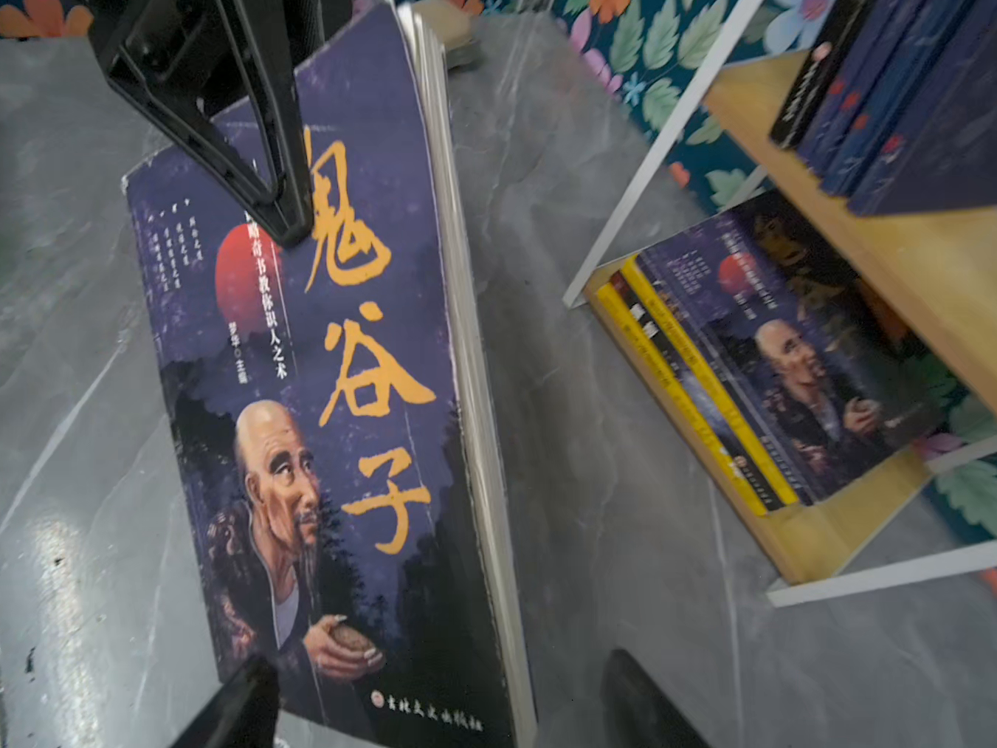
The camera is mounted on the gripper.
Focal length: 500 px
Prompt: Would a sideways shift to the camera's left take the gripper toward or away from the navy book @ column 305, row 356?
Response: toward

Prompt: If this photo were mirrored horizontally, on which side of the gripper would the navy book appear, right or left?
Response: right

